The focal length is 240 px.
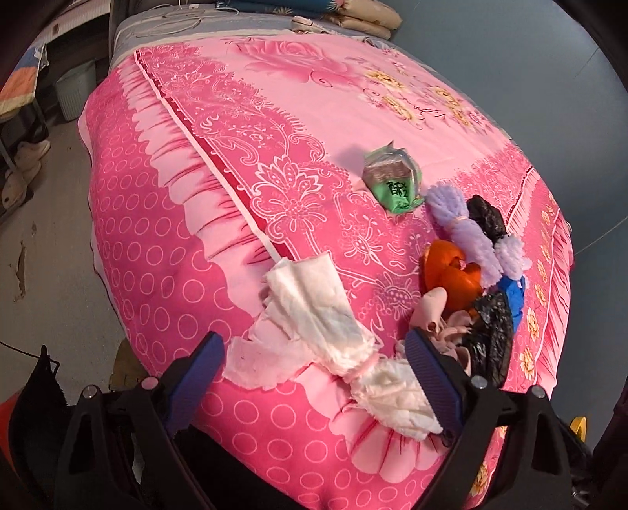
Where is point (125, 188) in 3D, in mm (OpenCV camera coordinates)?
(-165, -69, 154)

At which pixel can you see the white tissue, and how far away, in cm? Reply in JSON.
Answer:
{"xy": [314, 326], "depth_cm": 12.9}

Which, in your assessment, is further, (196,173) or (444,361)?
(196,173)

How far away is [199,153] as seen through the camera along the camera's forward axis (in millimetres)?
176

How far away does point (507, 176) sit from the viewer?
0.429 m

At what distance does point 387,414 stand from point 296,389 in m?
0.057

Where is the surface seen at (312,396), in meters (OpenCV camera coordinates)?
(-0.001, 0.077, 0.129)

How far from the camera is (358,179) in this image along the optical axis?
0.233m

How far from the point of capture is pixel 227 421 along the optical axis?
4.29 inches

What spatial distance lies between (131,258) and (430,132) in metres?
0.505

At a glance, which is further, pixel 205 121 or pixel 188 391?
pixel 205 121

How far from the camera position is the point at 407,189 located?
22.2 cm

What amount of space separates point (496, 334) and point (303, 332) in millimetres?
128

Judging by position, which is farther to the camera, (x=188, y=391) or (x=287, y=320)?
(x=287, y=320)

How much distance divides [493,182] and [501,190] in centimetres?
2.6

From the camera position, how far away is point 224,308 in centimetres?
13.4

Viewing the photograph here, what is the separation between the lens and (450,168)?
33.4cm

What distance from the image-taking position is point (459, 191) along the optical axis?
22.5cm

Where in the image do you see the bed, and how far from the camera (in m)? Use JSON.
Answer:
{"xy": [165, 220], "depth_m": 0.147}
